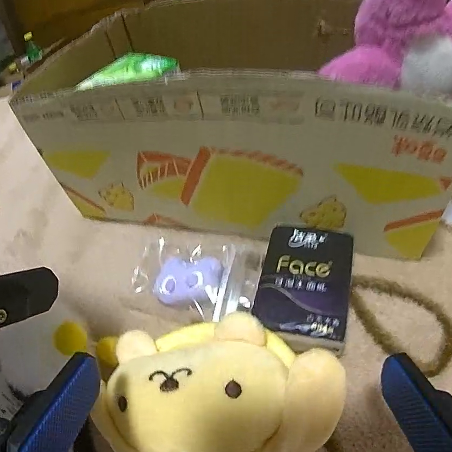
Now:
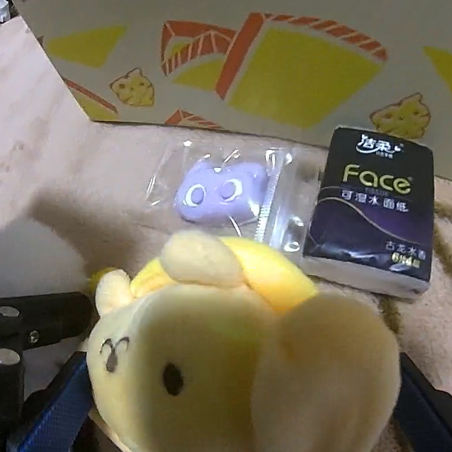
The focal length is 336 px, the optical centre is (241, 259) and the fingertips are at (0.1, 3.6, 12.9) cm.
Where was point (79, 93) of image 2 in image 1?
[73, 195]
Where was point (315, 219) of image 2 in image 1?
[256, 302]
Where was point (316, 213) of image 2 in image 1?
[257, 297]
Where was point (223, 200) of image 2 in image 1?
[189, 288]
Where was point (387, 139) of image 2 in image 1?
[314, 231]
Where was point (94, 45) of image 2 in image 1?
[85, 162]
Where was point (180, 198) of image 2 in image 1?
[157, 286]
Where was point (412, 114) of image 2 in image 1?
[331, 211]
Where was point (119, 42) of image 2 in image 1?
[105, 162]
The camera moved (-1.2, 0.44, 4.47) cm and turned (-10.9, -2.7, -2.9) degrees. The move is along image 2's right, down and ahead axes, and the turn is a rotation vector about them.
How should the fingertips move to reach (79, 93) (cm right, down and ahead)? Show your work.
In image 1: (73, 195)
Lens distortion: too large to triangulate
Estimated depth ~ 15.7 cm
Right of the camera ~ -9.2 cm
Down from the camera ~ -9.4 cm
Offset = (right, down, depth) - fingertips = (-9.2, -9.4, 15.7) - (0.1, 3.6, 12.9) = (-9.3, -13.0, 2.8) cm
Between the fingers? no
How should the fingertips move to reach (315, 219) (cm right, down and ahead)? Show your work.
In image 1: (256, 302)
Lens distortion: small
With the camera's turn undone = (256, 302) rotated by (10.9, 2.7, 2.9) degrees = (271, 239)
Disparity in x = 271 - 315 = -44 px
Pixels from centre = 271 - 241 = 30 px
Depth = (focal length * move right - pixels from centre * move ahead) / disparity = (336 * (-1.2) - 30 * 4.47) / (-44) = (-403.2 - 134.1) / (-44) = -537.3 / (-44) = 12.2 cm
Right of the camera = (x - centre x) * depth / focal length = (315 - 241) * 12.2 / 336 = 2.7 cm
Down from the camera = (y - centre y) * depth / focal length = (219 - 259) * 12.2 / 336 = -1.5 cm
Offset = (right, down, depth) - fingertips = (2.7, -1.5, 12.2) - (0.1, 3.6, 12.9) = (2.6, -5.1, -0.7) cm
Between the fingers? no
